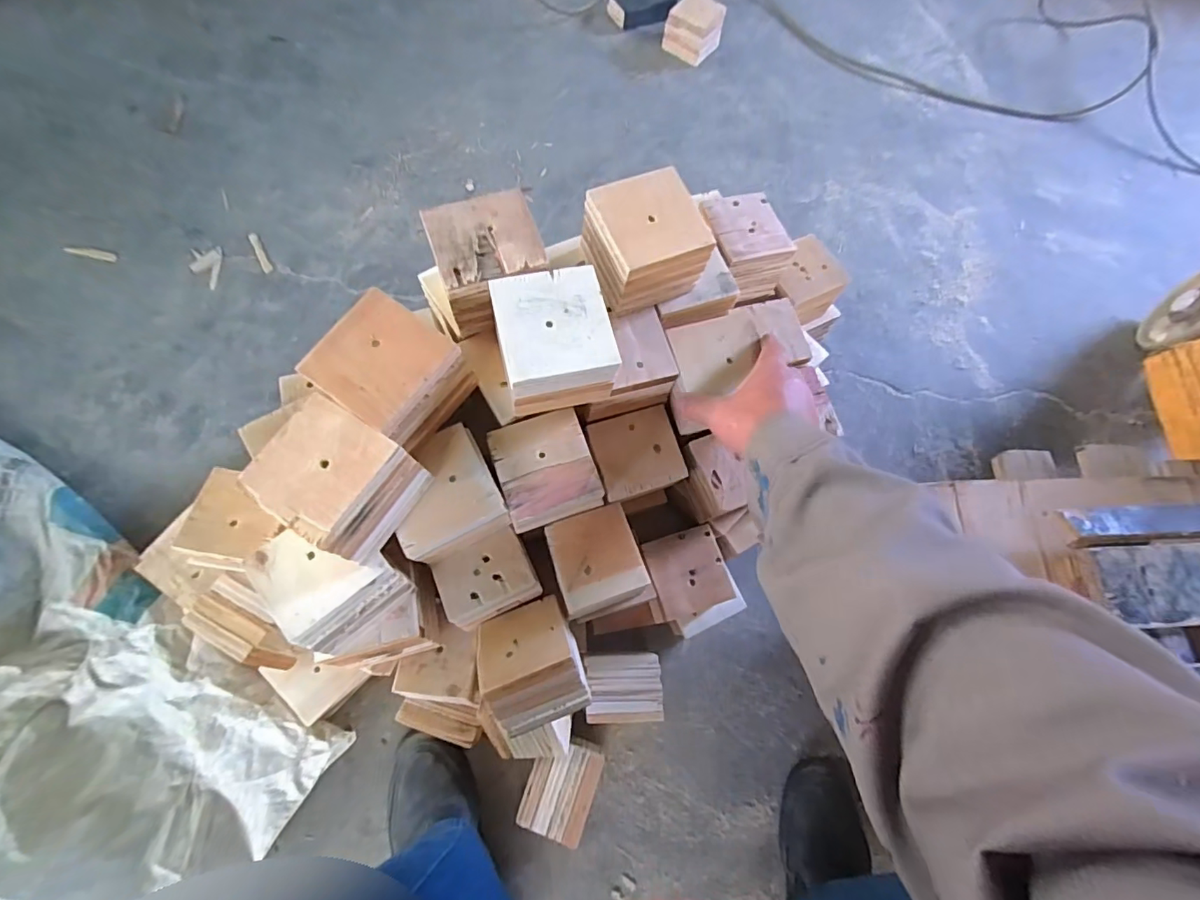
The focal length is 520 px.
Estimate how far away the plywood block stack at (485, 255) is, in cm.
47.3
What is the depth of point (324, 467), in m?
0.38
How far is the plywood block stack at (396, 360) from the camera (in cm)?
43.3
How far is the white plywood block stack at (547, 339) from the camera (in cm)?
46.0
